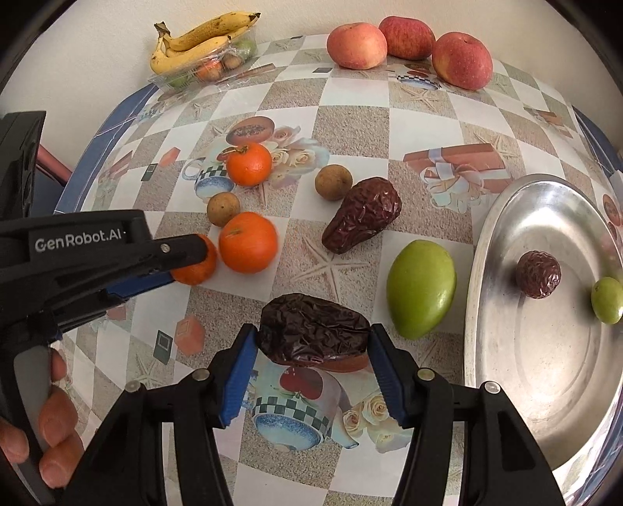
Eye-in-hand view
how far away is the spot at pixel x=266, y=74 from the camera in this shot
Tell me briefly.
23.5 cm.

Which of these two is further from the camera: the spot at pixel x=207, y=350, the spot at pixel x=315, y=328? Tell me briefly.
I think the spot at pixel x=207, y=350.

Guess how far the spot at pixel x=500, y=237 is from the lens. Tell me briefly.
Around 12.0 cm.

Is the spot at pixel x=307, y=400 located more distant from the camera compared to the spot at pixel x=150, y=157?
nope

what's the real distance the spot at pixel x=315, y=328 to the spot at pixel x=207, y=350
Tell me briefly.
roughly 9.3 cm

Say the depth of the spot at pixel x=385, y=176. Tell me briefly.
The depth is 16.2 cm.

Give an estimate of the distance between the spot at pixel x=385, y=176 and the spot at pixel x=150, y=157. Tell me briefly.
~27.8 cm

